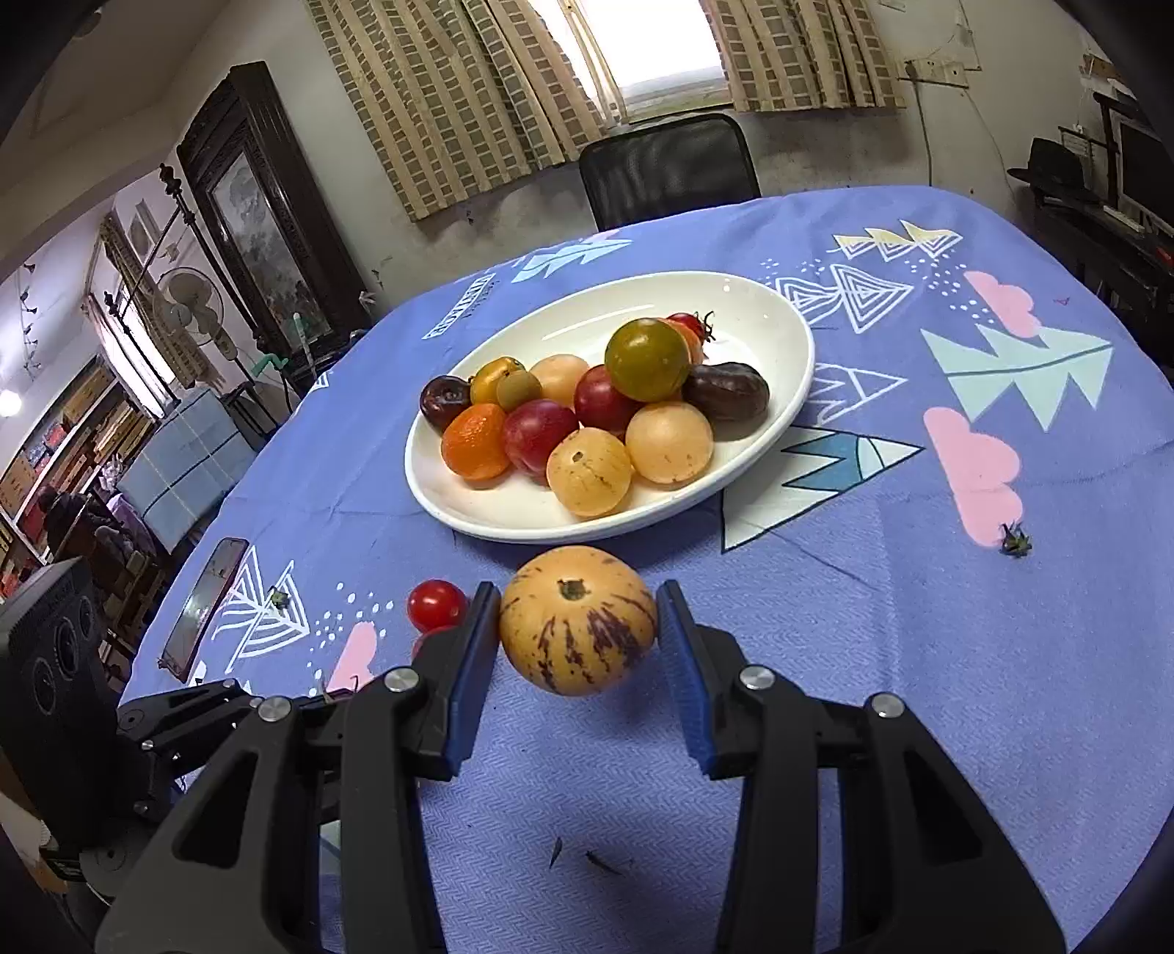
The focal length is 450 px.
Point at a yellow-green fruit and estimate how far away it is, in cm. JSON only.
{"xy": [577, 624], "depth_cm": 10.6}
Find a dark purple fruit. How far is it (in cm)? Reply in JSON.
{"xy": [446, 395], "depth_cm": 29.3}
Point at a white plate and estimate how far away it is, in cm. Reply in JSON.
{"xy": [760, 329], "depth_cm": 25.6}
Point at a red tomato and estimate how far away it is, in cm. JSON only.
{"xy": [438, 604], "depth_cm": 19.2}
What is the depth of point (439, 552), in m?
0.242
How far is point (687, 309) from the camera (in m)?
0.310
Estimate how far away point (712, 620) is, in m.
0.161
